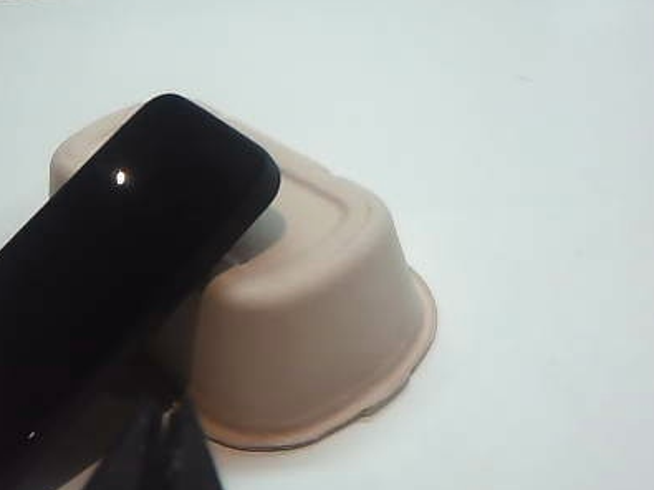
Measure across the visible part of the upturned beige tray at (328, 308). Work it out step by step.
True span ~ 10.3 cm
Edges: (260, 450), (342, 179)
Span in the image = sqrt((342 - 260)**2 + (450 - 179)**2) = 283 px
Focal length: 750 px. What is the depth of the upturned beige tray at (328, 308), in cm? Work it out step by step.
Distance from the camera = focal length * true span / span in the image = 750 * 10.3 / 283 = 27.3 cm
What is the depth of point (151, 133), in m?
0.29
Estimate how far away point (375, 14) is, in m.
0.56
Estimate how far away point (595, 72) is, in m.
0.45
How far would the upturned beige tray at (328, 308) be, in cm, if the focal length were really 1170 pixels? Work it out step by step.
Distance from the camera = focal length * true span / span in the image = 1170 * 10.3 / 283 = 42.6 cm
